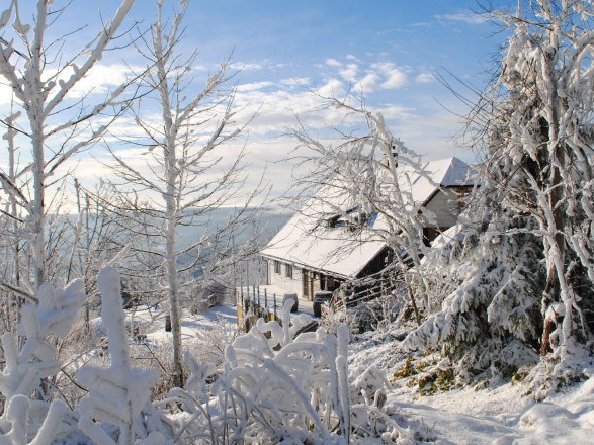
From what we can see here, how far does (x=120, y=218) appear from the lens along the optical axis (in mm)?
9901

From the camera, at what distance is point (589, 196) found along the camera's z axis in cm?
587

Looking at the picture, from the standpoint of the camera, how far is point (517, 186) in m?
6.99

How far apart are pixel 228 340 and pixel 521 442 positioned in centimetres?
1459

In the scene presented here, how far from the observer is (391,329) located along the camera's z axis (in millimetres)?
12836

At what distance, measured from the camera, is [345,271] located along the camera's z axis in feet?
61.6

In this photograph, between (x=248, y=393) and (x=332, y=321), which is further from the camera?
(x=332, y=321)

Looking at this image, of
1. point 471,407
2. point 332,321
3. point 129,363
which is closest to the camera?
point 129,363

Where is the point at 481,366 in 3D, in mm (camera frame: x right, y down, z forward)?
(2943, 2302, 7444)

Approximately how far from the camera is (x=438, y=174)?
22.1m

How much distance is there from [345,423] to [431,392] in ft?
19.0

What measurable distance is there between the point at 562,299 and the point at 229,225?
22.4ft

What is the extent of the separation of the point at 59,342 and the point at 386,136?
7.82 meters

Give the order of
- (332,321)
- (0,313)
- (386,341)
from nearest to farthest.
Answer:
(0,313)
(386,341)
(332,321)

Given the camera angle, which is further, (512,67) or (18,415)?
(512,67)

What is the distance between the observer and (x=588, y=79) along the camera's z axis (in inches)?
188

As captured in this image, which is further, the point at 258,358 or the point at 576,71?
the point at 576,71

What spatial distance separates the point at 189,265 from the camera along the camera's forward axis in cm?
1078

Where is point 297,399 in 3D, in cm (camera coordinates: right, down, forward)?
(0, 98, 260)

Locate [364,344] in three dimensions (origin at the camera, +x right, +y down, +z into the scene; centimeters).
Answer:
(168, 302, 1163)

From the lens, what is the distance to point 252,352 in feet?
8.77

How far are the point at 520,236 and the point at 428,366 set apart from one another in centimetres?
285

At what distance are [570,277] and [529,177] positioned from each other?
69.8 inches
